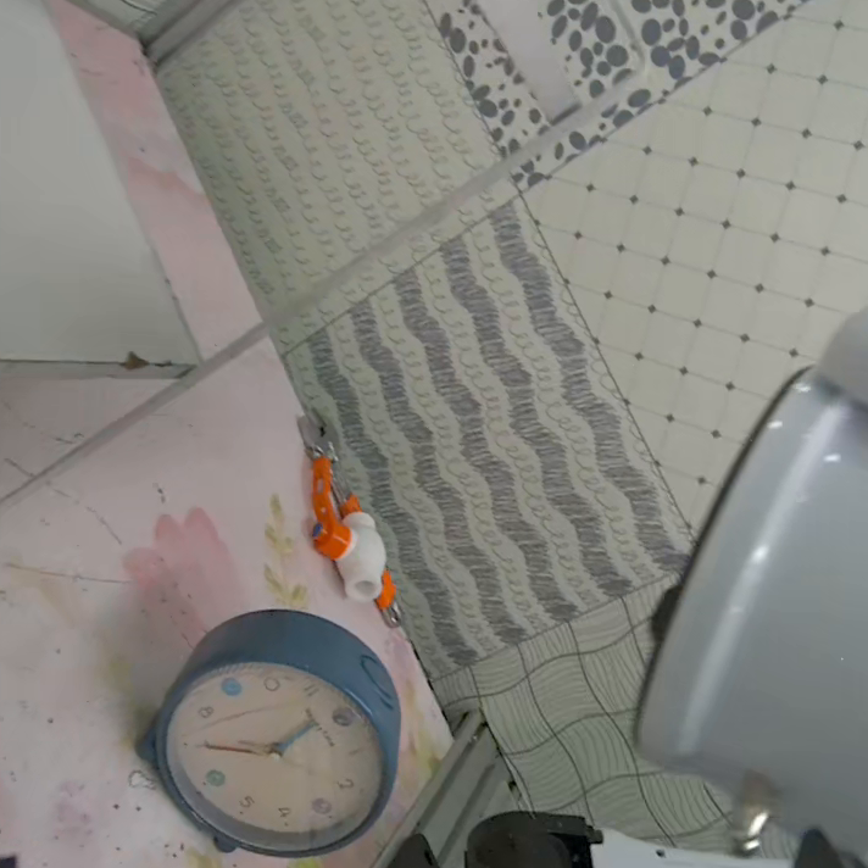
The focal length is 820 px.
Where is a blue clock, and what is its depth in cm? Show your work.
Pixel: (272, 740)
Opposite edges: (214, 841), (352, 634)
Size in the image = sqrt((352 - 214)^2 + (841 - 634)^2) = 249 px
Physical size ≈ 13.5 cm
Distance from the camera = focal length * physical size / size in the image = 820 * 13.5 / 249 = 44.5 cm
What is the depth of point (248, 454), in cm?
65.7
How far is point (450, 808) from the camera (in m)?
0.679
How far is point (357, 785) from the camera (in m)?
0.427
